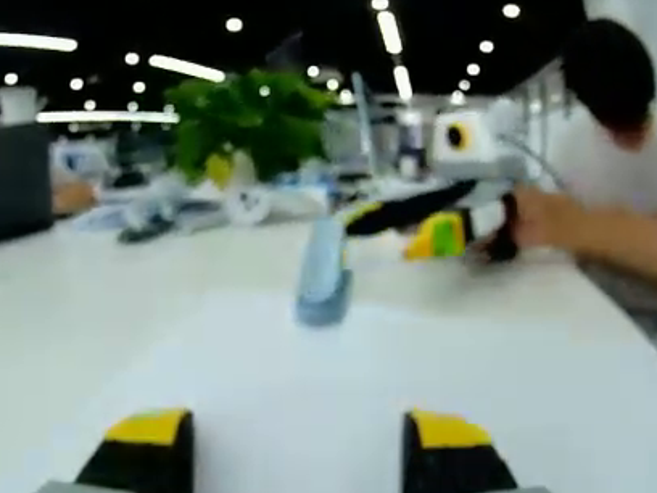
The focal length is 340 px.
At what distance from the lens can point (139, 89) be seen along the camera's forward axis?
503.0 centimetres

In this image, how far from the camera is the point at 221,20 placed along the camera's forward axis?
3.594m

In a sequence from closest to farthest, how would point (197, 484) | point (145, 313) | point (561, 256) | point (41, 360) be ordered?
point (197, 484) < point (41, 360) < point (145, 313) < point (561, 256)

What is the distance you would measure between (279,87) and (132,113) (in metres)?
5.715

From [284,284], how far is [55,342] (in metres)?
0.181

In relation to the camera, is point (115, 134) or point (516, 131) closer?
point (516, 131)

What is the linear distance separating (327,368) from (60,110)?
23.680 ft

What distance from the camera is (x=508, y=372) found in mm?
148

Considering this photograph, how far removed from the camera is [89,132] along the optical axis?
15.260 ft

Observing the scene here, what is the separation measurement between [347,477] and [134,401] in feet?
0.327

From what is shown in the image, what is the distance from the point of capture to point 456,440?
83 millimetres

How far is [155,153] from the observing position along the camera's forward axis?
5074 mm

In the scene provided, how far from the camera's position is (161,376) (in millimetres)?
148

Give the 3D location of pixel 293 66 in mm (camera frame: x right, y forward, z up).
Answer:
(-182, 1742, 1015)

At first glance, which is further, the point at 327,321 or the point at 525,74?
the point at 525,74

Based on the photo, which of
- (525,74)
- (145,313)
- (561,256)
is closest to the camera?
(145,313)

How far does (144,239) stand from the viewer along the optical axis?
1.399 feet

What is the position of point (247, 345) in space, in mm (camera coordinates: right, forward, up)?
(-45, 182, -55)

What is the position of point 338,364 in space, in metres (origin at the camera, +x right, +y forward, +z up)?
(0.006, 0.165, -0.059)

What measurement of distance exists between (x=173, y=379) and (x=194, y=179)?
20.00 inches

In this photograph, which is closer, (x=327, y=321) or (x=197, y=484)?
(x=197, y=484)

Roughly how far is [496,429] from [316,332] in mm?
116

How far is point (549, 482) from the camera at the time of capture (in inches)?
3.13
